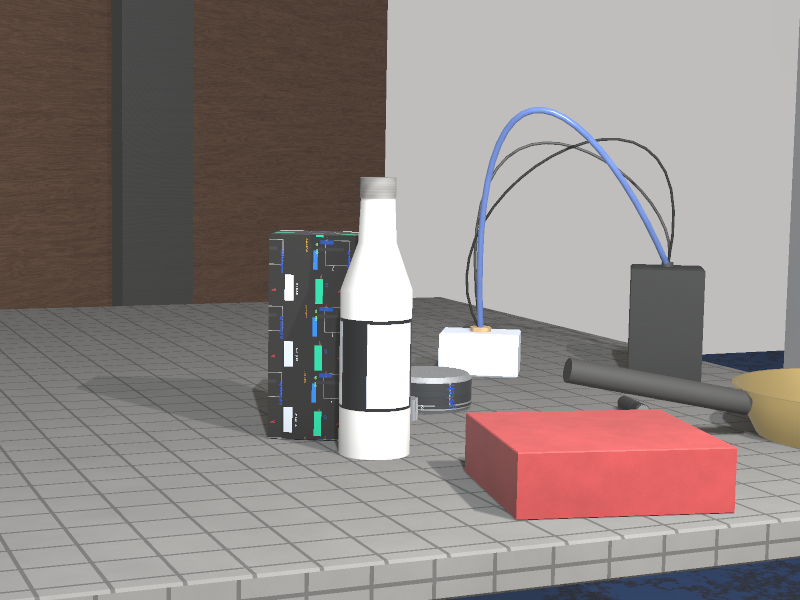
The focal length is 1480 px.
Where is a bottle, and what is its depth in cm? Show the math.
Position in the image: (375, 335)
Endpoints: (373, 459), (378, 177)
Apparent size = √((378 - 373)² + (459 - 177)²) = 282 px
Real size ≈ 23.1 cm
Distance = focal length × real size / apparent size = 1480 × 23.1 / 282 = 121.2 cm
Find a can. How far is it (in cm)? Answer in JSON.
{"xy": [441, 389], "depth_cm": 142.7}
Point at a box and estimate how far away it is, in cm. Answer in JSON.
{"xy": [599, 464], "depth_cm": 104.1}
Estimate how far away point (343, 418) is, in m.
1.232
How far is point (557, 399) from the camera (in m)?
1.525
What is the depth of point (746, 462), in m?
1.238
